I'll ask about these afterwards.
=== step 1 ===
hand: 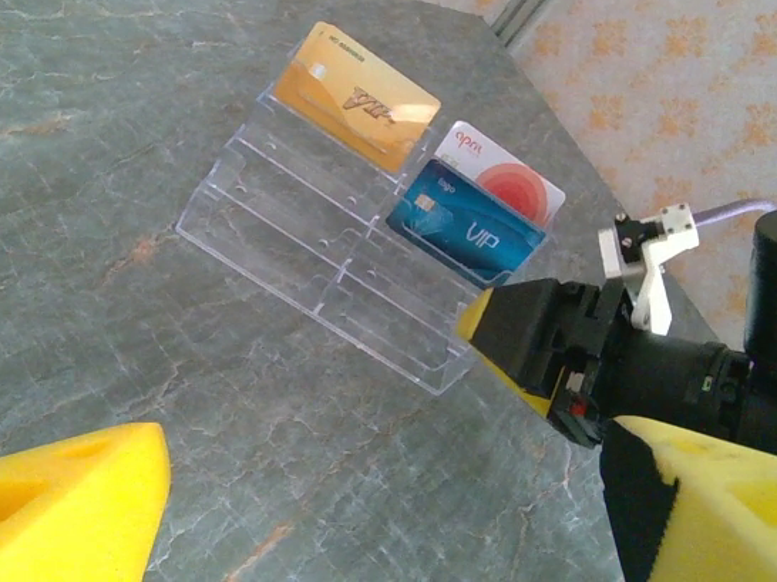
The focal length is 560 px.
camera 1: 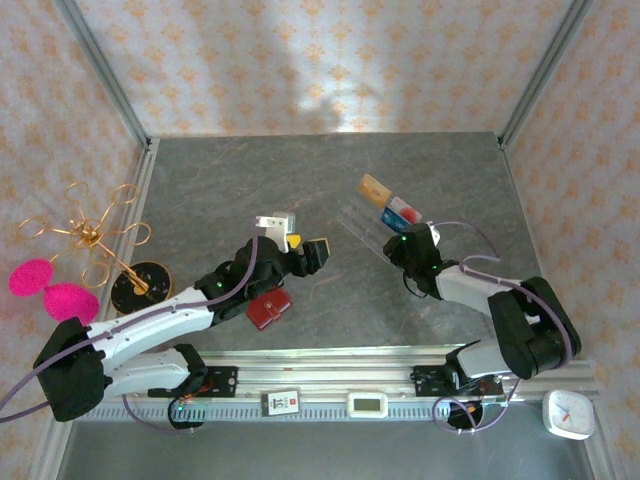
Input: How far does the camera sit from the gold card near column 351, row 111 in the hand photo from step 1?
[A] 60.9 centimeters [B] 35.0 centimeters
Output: B
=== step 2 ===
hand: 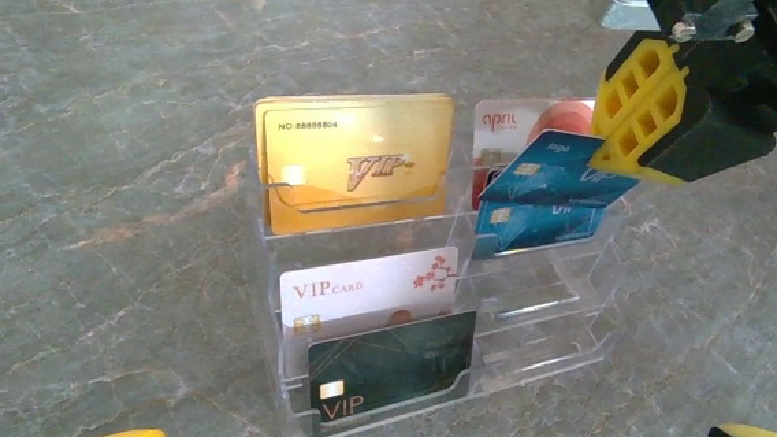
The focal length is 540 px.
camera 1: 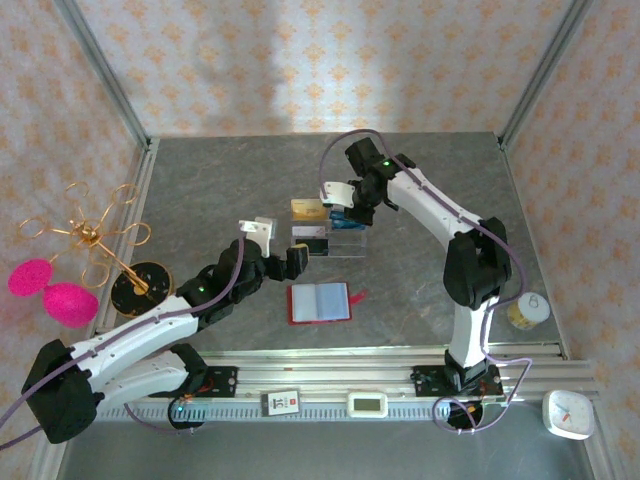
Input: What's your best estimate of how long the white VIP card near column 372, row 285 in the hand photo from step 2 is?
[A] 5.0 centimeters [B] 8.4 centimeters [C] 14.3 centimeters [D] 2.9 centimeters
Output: B
